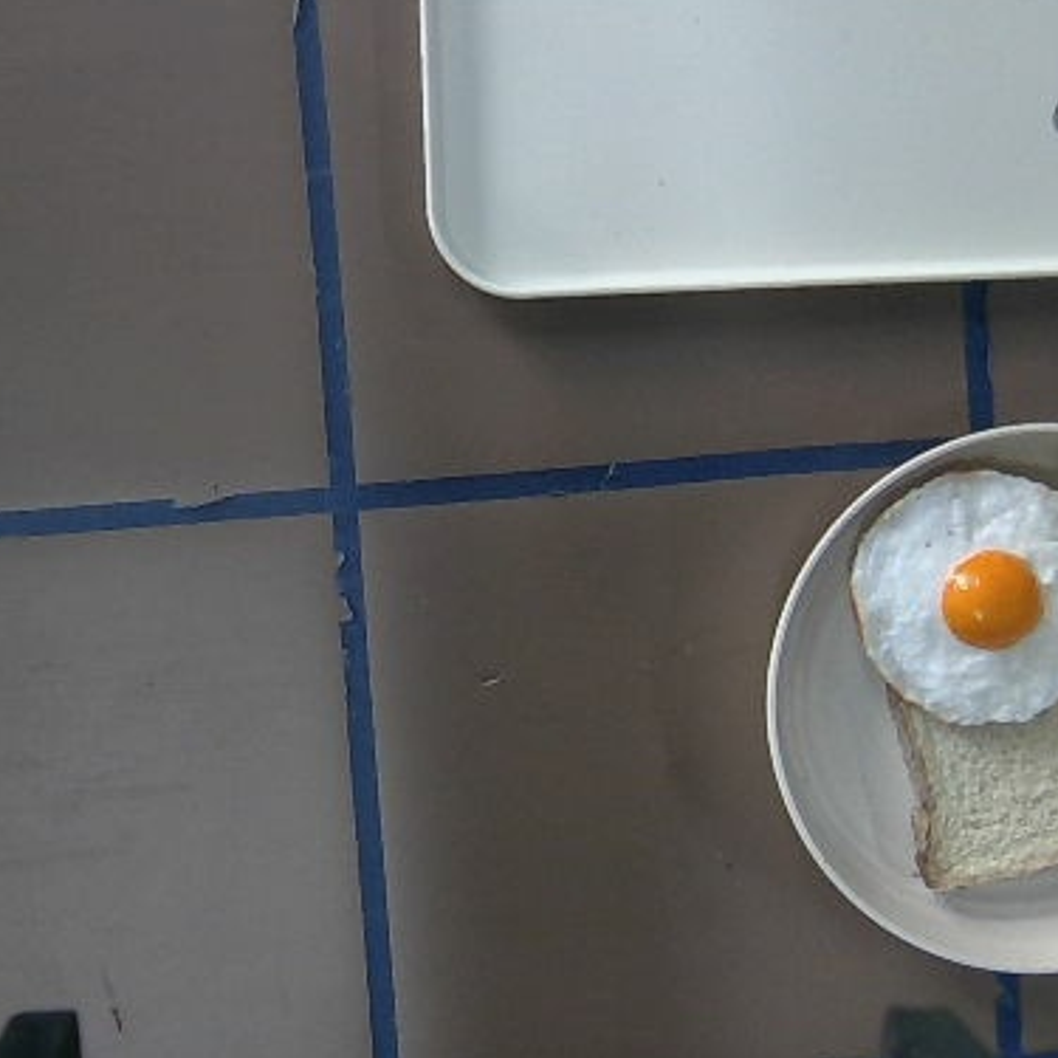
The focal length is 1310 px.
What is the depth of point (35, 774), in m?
0.498
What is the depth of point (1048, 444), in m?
0.463
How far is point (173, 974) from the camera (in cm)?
50.2
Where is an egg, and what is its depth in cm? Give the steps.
Pixel: (977, 576)
Edges: (980, 472), (980, 720)
Apparent span = 720 − 472 = 248 px
Real span ≈ 8.8 cm
Depth = focal length × real span ÷ apparent span = 1310 × 8.8 ÷ 248 = 46.5 cm
